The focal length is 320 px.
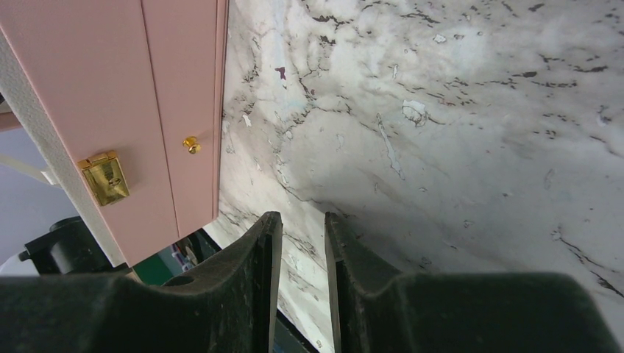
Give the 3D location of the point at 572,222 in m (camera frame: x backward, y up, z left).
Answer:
(-0.076, -0.011, -0.062)

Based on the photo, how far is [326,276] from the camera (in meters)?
0.182

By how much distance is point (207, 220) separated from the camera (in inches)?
10.82

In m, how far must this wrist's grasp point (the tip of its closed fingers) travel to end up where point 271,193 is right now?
0.043

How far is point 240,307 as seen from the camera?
70 millimetres

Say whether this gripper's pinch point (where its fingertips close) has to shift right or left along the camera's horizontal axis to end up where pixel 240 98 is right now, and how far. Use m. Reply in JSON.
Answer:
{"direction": "left", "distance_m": 0.033}

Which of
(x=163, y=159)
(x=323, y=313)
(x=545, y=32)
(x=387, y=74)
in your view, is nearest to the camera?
(x=545, y=32)

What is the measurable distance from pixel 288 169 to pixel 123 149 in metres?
0.081

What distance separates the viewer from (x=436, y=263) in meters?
0.114

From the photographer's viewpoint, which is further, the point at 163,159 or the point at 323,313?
the point at 323,313

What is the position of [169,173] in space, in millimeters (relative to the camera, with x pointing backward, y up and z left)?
(-193, 3, 87)

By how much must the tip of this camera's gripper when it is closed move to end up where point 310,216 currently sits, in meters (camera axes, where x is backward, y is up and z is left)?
(-0.016, -0.001, -0.004)

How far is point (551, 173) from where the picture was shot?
7.5cm

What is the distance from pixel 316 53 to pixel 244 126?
0.248 feet

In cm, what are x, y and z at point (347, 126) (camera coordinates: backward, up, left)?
(-11.8, 1.9, -1.3)

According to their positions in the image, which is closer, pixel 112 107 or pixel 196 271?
pixel 196 271

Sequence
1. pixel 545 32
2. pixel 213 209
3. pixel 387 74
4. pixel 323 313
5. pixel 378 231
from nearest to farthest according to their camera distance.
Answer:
1. pixel 545 32
2. pixel 387 74
3. pixel 378 231
4. pixel 323 313
5. pixel 213 209

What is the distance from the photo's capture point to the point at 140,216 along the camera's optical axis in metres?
0.204

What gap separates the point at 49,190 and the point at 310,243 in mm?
653

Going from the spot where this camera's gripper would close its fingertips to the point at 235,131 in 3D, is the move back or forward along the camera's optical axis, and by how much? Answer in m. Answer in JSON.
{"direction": "forward", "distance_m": 0.037}

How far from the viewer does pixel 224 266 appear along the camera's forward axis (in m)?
0.083

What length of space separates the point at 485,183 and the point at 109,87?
0.463ft

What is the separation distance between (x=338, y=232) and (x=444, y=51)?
0.065 meters

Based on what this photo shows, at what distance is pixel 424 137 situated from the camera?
96 mm

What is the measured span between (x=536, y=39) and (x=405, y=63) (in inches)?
1.27

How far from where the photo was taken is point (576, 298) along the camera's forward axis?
0.104ft

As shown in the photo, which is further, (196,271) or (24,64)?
(24,64)
